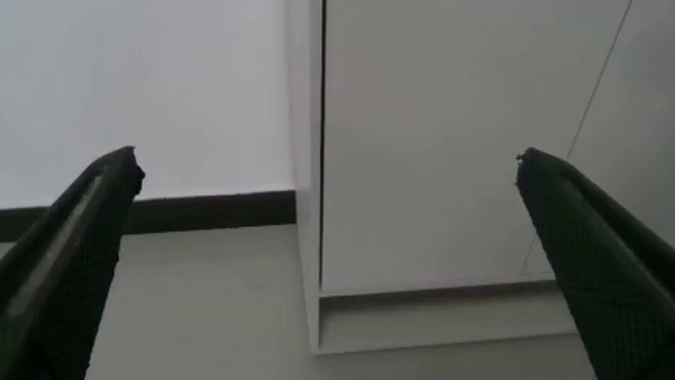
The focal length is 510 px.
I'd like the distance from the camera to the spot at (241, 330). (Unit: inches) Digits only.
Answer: 22.5
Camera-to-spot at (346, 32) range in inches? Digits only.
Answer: 12.5
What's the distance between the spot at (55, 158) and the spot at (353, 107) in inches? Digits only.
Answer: 16.3
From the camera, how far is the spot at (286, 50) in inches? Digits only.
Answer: 21.4
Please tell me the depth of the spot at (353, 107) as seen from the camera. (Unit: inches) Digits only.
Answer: 13.9
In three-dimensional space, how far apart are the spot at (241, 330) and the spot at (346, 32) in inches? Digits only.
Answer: 15.0
